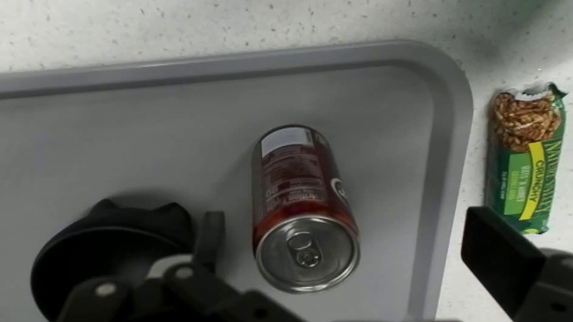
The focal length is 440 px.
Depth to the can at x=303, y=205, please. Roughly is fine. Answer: Around 22 cm.
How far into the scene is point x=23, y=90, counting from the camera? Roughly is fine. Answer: Around 26 cm.
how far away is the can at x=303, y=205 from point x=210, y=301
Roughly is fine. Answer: Around 13 cm.
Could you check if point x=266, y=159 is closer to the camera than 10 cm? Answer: No.
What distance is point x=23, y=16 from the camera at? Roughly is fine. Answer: Around 26 cm.
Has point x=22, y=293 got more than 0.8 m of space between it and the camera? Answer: No.
